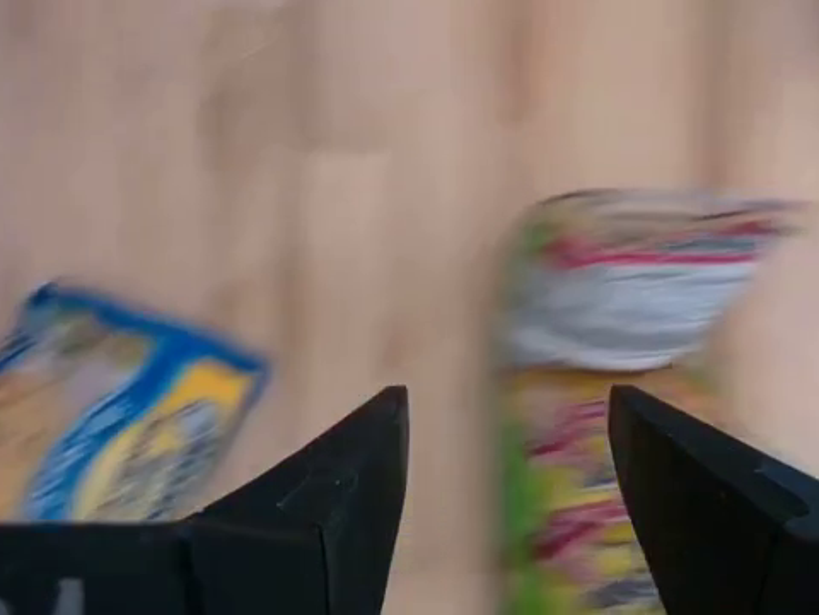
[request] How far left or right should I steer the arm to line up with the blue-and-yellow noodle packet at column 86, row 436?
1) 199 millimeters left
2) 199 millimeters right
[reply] 1) 199 millimeters left
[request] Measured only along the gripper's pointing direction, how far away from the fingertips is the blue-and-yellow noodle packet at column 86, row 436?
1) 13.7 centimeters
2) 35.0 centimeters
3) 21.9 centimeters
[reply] 1) 13.7 centimeters
